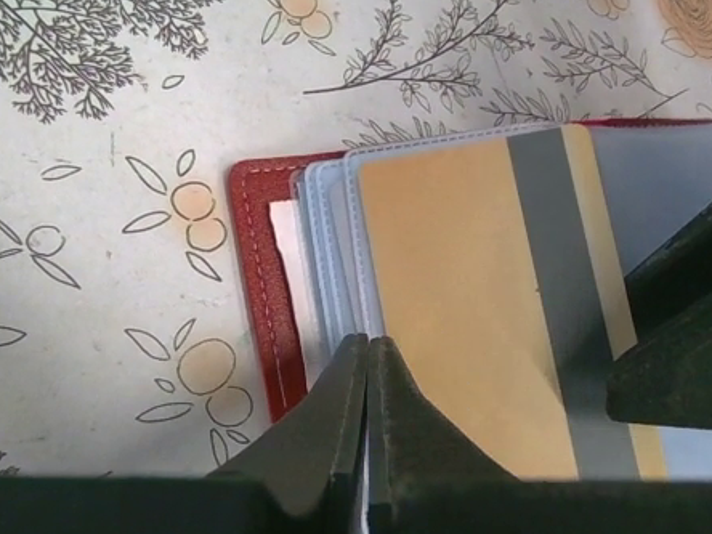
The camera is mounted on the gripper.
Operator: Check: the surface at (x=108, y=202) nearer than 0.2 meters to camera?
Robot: Yes.
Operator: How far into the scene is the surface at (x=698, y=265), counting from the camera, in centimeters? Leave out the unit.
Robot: 14.8
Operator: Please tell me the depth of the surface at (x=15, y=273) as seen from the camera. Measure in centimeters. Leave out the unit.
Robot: 13.8
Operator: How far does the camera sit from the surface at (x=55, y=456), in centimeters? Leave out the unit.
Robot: 13.5
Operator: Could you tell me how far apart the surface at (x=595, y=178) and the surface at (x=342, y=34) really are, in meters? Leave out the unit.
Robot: 0.074
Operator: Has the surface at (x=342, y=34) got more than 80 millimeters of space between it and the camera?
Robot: Yes.
